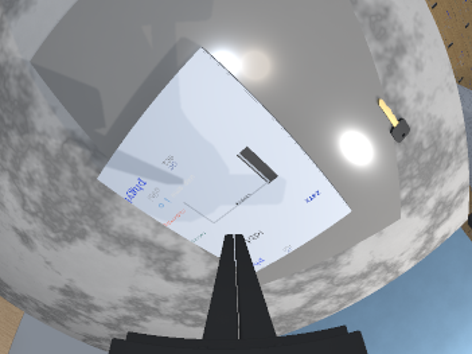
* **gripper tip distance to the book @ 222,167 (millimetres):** 51
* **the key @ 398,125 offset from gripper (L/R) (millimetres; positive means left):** -148
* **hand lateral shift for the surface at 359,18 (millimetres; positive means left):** -91
